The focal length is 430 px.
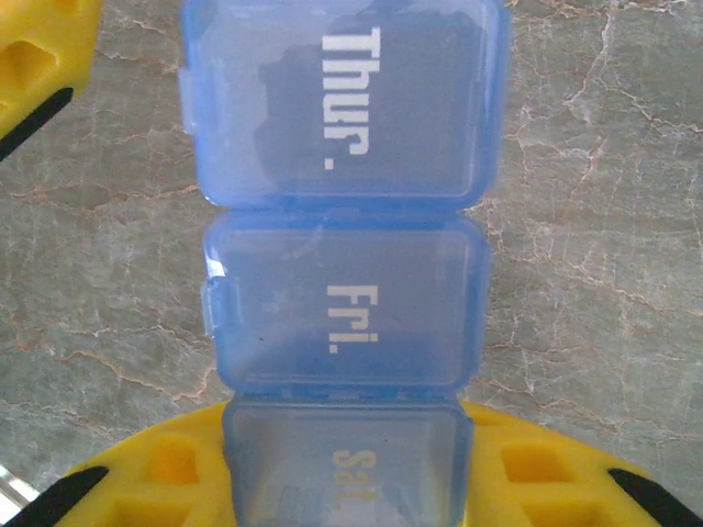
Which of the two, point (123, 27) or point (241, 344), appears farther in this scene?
point (123, 27)

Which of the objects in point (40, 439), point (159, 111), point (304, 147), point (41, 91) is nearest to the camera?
point (304, 147)

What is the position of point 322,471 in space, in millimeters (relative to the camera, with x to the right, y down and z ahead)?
(-5, 34, 68)

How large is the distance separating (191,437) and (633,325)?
0.180m

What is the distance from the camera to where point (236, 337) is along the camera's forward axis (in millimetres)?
64

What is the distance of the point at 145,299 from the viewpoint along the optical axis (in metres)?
0.252

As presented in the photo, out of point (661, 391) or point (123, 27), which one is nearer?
point (661, 391)

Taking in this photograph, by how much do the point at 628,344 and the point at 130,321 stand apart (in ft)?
0.861

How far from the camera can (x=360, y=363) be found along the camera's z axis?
0.211ft

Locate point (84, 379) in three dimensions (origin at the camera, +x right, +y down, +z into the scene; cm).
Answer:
(-17.2, 7.5, 26.9)

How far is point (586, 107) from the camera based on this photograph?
18.1 cm

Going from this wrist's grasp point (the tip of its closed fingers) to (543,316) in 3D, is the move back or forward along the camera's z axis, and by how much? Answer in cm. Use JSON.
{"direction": "forward", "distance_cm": 9.6}

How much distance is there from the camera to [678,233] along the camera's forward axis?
17.3 centimetres

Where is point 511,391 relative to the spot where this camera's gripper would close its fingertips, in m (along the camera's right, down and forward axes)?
(0.070, 0.025, 0.101)

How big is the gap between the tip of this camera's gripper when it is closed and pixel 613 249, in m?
0.145

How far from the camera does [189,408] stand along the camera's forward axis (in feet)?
0.807

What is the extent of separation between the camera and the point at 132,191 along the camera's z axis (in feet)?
0.828

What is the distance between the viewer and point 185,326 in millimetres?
245

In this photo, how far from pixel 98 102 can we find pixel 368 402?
27.4cm

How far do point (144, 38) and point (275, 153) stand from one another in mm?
248

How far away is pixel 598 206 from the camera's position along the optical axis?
18.1cm

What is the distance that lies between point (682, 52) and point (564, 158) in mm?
59

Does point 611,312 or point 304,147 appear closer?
point 304,147

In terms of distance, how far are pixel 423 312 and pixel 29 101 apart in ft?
0.271

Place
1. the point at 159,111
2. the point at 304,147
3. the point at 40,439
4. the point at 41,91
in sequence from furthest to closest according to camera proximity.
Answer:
the point at 40,439 → the point at 159,111 → the point at 41,91 → the point at 304,147

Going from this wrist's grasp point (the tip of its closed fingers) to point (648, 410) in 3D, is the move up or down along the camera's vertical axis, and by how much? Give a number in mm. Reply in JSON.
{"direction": "down", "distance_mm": 28}

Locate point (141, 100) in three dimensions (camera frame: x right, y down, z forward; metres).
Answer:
(-0.125, -0.093, 0.248)
